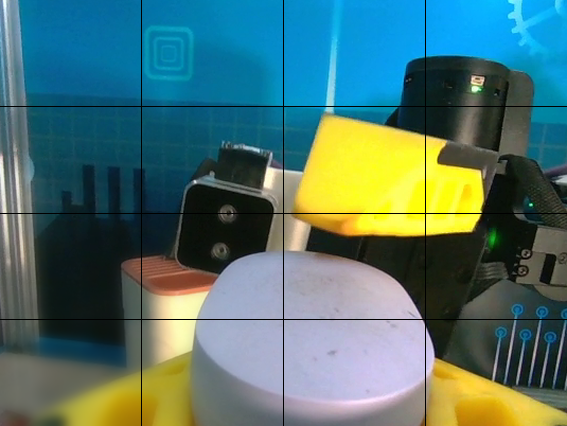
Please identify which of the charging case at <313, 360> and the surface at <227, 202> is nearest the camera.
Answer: charging case at <313, 360>
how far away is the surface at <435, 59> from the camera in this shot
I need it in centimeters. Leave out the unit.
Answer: 21.5
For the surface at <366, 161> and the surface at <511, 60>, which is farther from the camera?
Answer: surface at <511, 60>
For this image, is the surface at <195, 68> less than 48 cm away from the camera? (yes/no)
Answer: No
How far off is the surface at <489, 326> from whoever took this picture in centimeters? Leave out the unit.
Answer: 61.0
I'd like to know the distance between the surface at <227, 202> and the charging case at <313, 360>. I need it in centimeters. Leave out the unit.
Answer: 13.6
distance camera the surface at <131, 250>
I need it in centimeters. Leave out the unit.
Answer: 68.5
